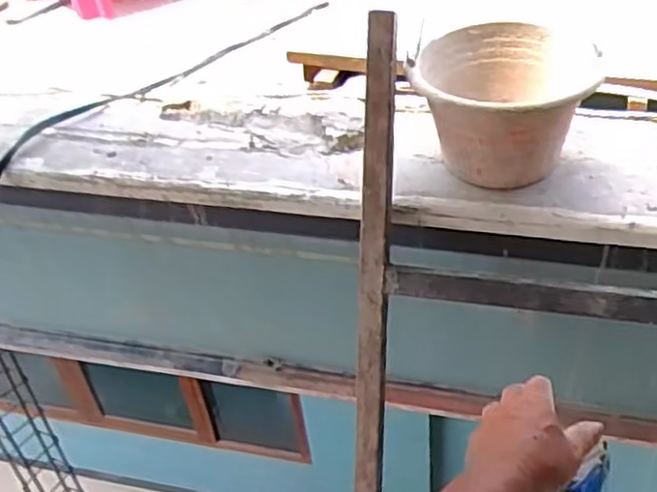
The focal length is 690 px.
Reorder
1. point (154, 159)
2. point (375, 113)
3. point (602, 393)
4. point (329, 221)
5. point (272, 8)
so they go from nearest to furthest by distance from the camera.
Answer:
point (375, 113), point (329, 221), point (154, 159), point (602, 393), point (272, 8)

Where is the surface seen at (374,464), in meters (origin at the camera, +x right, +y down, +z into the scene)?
(0.068, 0.312, 0.988)

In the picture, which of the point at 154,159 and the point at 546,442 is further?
the point at 154,159

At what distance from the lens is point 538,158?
2.926ft

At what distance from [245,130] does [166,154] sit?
0.13m

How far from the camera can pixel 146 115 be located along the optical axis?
1186mm

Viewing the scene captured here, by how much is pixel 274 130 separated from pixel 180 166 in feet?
0.51

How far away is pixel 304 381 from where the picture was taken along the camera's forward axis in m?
1.36

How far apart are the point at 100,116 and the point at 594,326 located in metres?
0.94

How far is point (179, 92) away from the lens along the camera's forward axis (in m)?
1.27

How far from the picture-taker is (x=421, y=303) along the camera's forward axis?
1253 millimetres

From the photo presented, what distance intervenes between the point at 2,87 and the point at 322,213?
788mm

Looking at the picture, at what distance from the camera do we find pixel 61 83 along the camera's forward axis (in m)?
1.40

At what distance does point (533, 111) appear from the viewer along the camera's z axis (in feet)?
2.67

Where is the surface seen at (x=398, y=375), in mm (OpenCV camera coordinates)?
(133, 244, 1293)

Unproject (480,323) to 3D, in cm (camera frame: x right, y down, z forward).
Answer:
(28.4, 14.4, 126.4)

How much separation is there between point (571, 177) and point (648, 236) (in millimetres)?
134

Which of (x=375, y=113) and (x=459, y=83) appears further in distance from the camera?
(x=459, y=83)

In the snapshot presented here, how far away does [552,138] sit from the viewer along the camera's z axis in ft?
2.90

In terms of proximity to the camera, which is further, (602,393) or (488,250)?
(602,393)

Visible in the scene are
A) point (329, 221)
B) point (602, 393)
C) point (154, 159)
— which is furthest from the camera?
point (602, 393)

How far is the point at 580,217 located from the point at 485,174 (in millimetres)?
134

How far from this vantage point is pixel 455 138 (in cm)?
87.7
